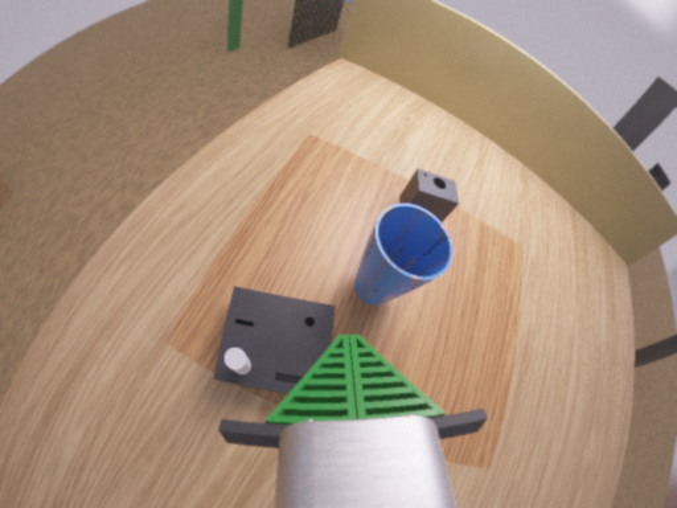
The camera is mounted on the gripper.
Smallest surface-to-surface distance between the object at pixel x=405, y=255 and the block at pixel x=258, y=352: 3.6 cm
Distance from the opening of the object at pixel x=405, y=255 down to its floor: 11.0 cm
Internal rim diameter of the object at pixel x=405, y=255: 7.2 cm
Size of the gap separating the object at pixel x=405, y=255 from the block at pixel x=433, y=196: 8.2 cm
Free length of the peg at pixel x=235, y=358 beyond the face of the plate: 6.0 cm
